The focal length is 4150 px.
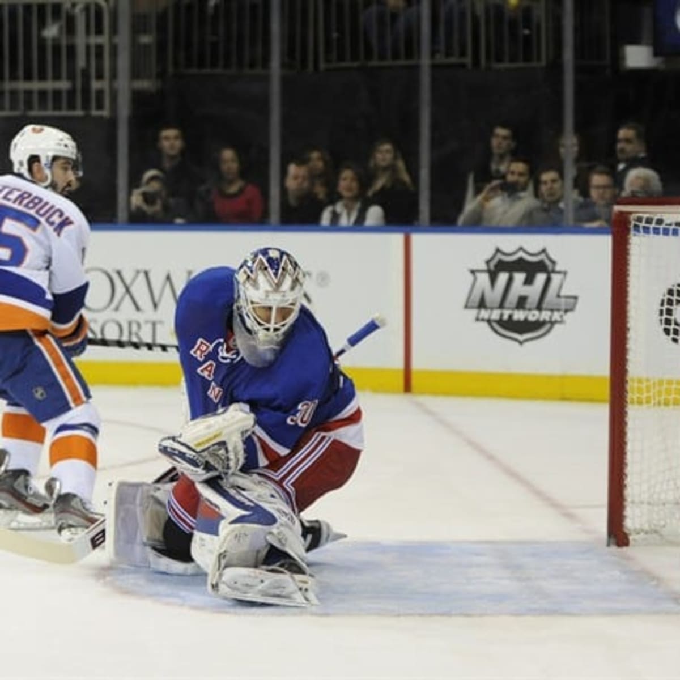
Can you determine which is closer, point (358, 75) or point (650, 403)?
point (650, 403)

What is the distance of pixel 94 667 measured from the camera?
6.76m

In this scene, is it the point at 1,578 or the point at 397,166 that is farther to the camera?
the point at 397,166

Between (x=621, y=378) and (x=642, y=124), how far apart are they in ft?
25.1

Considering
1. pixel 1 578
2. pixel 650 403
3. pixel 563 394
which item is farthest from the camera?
pixel 563 394

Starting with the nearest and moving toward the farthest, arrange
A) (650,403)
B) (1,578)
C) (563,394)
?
1. (1,578)
2. (650,403)
3. (563,394)

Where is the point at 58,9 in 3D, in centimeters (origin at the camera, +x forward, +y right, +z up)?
(1819, -124, 145)

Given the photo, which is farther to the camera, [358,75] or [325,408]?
[358,75]

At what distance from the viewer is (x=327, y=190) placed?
687 inches

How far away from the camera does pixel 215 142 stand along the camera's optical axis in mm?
18094

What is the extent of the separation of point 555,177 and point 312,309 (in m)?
1.32

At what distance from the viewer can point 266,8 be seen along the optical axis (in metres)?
17.8

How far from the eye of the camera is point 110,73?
1791 cm

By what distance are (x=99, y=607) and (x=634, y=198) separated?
7.03ft

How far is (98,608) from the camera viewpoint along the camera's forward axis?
25.8 ft

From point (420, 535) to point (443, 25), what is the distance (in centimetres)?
787

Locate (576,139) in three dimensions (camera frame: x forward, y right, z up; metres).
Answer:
(17.06, 0.97, 0.82)

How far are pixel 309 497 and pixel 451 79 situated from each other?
8951 mm

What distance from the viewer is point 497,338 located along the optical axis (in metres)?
16.2

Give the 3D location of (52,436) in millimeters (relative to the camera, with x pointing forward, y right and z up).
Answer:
(9391, -649, -219)

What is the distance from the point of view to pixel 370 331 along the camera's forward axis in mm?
9266

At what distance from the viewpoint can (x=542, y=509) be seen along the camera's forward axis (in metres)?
10.7

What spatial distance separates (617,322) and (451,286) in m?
6.74
